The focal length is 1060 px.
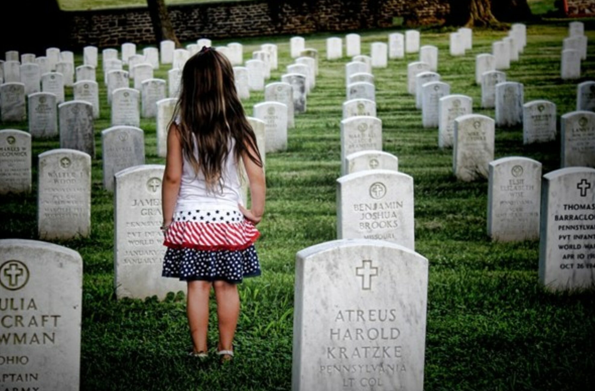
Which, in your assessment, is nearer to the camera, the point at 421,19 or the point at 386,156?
the point at 386,156

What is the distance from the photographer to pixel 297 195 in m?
14.1

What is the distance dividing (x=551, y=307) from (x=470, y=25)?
30.2 m

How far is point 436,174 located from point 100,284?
23.1ft

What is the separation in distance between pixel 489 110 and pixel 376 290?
54.8ft

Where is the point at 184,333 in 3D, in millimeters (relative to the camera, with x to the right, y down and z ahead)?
(-861, 1055, 8126)

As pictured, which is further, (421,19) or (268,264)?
(421,19)

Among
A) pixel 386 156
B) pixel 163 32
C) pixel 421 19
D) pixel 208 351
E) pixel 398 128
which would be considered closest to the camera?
pixel 208 351

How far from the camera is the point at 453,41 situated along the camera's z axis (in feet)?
108

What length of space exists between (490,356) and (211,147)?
8.38ft

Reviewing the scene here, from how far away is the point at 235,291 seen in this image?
7.04 meters

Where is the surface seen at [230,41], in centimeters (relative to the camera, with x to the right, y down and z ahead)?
(-258, -594, 4112)

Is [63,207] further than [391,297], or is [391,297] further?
[63,207]

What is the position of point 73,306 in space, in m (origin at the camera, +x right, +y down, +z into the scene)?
(-1.30, 0.65, 6.18)

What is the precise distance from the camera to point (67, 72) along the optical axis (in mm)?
29183

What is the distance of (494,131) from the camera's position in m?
15.6

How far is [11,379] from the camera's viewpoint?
623 centimetres

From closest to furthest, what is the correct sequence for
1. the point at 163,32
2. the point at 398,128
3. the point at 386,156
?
1. the point at 386,156
2. the point at 398,128
3. the point at 163,32

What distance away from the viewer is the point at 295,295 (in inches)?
248

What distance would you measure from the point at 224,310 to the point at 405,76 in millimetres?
22429

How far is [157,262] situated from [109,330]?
967 mm

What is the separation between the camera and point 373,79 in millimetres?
26436

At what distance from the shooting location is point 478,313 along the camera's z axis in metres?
8.69
